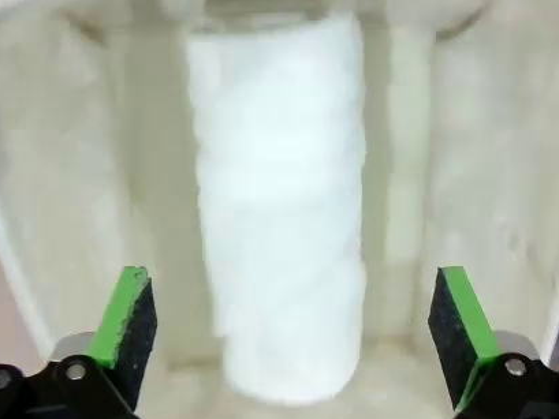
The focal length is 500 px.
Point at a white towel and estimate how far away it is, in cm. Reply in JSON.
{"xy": [276, 93], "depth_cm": 17.5}
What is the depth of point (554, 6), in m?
0.169
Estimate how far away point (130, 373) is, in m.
0.104
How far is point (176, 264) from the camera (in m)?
0.292
